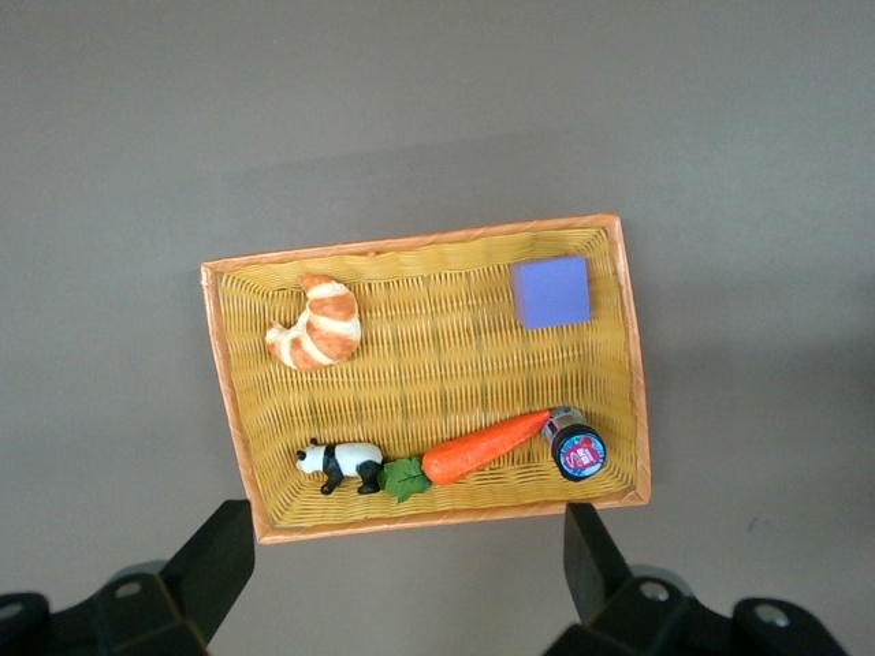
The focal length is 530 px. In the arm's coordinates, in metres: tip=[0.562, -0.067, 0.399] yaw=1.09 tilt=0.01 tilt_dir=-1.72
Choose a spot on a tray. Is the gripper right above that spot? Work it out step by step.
Tray: at (445, 365)
Spot straight below the gripper: (436, 358)
Error right in the picture ~ 0.010 m
Error up in the picture ~ -0.007 m
Picture right, in the arm's axes = (cos(yaw), sin(yaw)) = (cos(1.09), sin(1.09)) = (0.462, 0.887)
Picture up, in the arm's axes = (-sin(yaw), cos(yaw)) = (-0.887, 0.462)
Move = error right * picture right + error up * picture up = 0.010 * (0.462, 0.887) + (-0.007) * (-0.887, 0.462) = (0.011, 0.006) m
New position = tip + move = (0.562, -0.067) + (0.011, 0.006) = (0.573, -0.061) m
Distance to move = sqrt(0.011**2 + 0.006**2) = 0.013 m
Lined up (within 0.02 m)? 0.013 < 0.02, so yes
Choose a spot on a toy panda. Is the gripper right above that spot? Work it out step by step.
Toy panda: at (360, 458)
Spot straight below the gripper: (436, 358)
Error right in the picture ~ -0.080 m
Error up in the picture ~ -0.098 m
Picture right, in the arm's axes = (cos(yaw), sin(yaw)) = (cos(1.09), sin(1.09)) = (0.462, 0.887)
Picture up, in the arm's axes = (-sin(yaw), cos(yaw)) = (-0.887, 0.462)
Move = error right * picture right + error up * picture up = -0.080 * (0.462, 0.887) + (-0.098) * (-0.887, 0.462) = (0.050, -0.116) m
New position = tip + move = (0.562, -0.067) + (0.050, -0.116) = (0.612, -0.183) m
Distance to move = sqrt(0.050**2 + (-0.116)**2) = 0.126 m
Lined up (within 0.02 m)? 0.126 >= 0.02, so no
